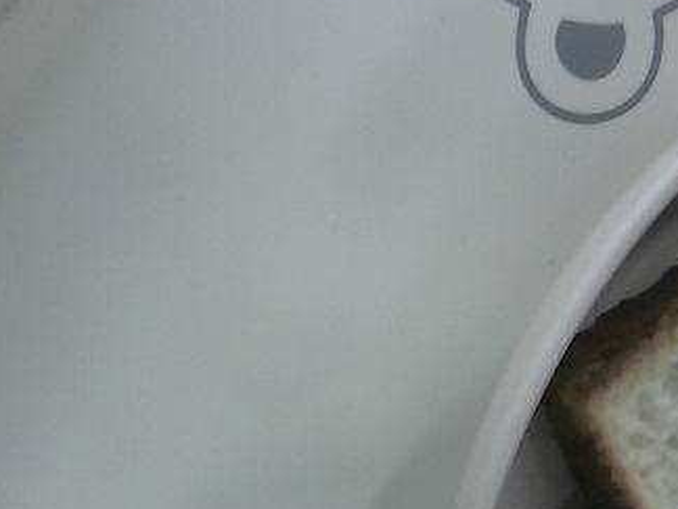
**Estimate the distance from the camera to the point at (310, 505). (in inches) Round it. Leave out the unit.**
9

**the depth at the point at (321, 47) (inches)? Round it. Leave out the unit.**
8

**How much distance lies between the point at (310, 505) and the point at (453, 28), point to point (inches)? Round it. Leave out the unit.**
4

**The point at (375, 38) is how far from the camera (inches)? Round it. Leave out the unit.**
8

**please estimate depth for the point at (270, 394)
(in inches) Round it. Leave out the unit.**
8

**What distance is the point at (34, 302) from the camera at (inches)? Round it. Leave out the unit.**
8

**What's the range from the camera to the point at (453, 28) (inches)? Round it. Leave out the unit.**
8

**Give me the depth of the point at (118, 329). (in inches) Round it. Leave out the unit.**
8

